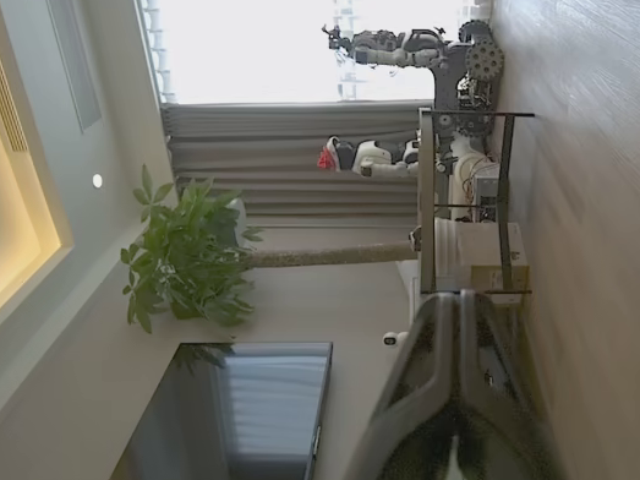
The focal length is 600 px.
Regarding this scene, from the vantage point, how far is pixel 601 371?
1.577 m

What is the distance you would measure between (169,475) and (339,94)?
2.432 m

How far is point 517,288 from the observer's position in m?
2.398

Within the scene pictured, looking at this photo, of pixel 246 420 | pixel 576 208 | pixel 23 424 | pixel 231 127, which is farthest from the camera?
pixel 231 127

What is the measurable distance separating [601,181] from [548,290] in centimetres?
80.8

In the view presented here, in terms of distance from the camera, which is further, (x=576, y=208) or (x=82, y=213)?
(x=82, y=213)

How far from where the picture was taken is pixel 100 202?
4.364 metres

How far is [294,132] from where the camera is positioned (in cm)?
402.5

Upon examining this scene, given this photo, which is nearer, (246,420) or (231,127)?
(246,420)

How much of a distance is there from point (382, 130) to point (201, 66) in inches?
52.02

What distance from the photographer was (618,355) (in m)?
1.439

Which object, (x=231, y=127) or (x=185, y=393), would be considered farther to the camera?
(x=231, y=127)

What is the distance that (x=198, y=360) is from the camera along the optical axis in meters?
3.213

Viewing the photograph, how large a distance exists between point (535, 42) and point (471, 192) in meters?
0.904

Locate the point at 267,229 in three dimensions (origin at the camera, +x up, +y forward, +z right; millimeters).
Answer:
(68, 4251, -334)

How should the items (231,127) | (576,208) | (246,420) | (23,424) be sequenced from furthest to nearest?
(231,127) > (23,424) > (246,420) > (576,208)

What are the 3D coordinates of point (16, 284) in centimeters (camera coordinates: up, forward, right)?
(-22.4, 351.1, -151.9)

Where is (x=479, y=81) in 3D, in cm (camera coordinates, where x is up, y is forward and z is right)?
(87.0, 323.3, 86.3)

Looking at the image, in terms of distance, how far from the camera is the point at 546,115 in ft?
7.078

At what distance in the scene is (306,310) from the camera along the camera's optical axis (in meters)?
3.435

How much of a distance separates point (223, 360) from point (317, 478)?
0.889 m

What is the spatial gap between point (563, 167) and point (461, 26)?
1774 millimetres

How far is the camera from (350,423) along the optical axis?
2.677 meters
